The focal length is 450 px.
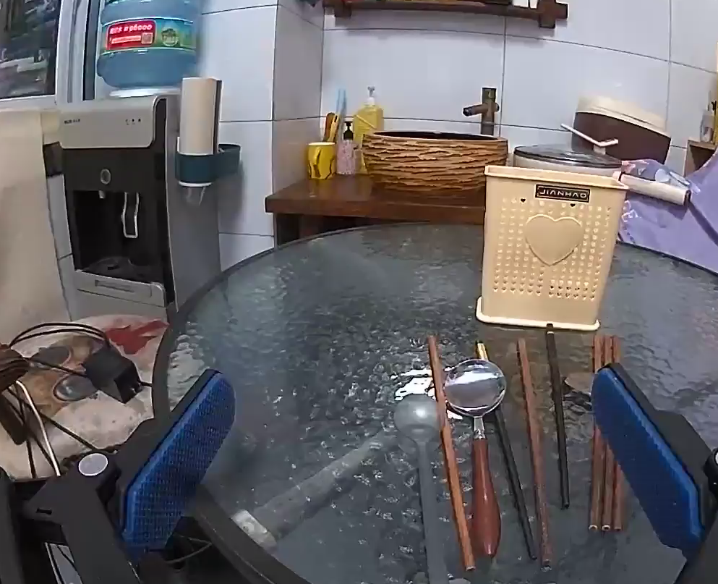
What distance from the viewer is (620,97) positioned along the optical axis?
1.156 metres

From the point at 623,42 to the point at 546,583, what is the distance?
1515 mm

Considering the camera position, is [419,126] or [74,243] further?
[419,126]

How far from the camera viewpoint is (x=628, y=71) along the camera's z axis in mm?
1114

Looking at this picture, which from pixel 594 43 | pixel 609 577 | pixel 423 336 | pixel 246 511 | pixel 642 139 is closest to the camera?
pixel 609 577

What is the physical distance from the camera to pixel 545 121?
1245 millimetres

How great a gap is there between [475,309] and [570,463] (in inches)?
9.61

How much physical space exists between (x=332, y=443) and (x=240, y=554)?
0.108 meters

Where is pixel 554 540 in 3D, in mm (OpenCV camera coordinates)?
(102, 142, 200)

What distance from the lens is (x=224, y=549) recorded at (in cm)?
20.6

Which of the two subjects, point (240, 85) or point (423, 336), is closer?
point (423, 336)

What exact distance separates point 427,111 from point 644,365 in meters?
1.158

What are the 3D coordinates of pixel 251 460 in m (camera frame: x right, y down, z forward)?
(-0.072, 0.111, 0.271)

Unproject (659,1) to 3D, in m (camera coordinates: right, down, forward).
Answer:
(0.983, -0.953, 0.981)

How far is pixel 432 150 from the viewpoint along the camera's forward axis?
0.947m

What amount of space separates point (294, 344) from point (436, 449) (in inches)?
7.07

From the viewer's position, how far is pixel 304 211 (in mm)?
1035

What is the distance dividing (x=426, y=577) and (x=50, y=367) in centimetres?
55.6

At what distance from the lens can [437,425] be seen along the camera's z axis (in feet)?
0.991

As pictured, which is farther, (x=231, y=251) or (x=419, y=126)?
(x=419, y=126)

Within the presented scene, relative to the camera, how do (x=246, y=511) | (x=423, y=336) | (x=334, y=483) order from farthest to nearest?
(x=423, y=336)
(x=334, y=483)
(x=246, y=511)

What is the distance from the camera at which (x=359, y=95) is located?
52.44 inches

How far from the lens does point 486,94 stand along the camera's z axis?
1173mm
